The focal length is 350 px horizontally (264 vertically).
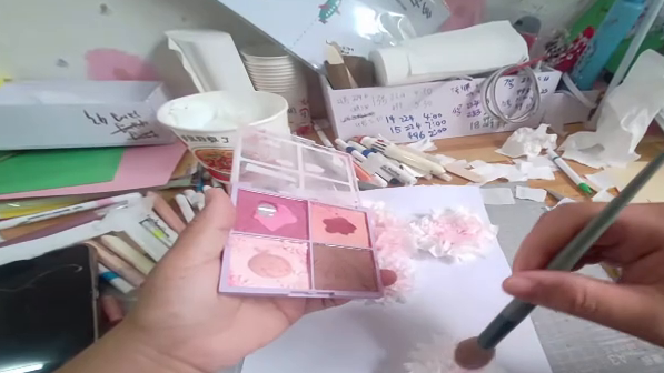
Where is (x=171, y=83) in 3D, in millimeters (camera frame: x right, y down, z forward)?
(-198, -169, 582)

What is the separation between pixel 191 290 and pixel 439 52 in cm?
42.4

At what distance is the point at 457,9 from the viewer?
54.3 centimetres

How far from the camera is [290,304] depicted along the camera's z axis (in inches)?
8.73

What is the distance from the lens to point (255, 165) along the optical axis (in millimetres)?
278

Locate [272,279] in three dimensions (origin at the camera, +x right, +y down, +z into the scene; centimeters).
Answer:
(-3.2, 6.7, 19.1)

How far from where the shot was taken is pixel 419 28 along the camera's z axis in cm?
54.1

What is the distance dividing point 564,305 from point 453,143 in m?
0.440

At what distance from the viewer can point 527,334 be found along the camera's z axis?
20.8 centimetres

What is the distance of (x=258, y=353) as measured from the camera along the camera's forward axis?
237 mm

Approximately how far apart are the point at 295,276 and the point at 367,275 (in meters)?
0.046

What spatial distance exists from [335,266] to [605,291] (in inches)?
5.92

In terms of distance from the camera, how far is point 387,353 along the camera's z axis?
0.217m

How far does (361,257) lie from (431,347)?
0.094 metres

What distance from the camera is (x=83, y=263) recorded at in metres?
0.334

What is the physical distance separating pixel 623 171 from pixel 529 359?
36.7cm

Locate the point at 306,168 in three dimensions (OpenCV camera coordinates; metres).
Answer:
(-0.018, -0.017, 0.300)

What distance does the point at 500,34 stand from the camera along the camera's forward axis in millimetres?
442
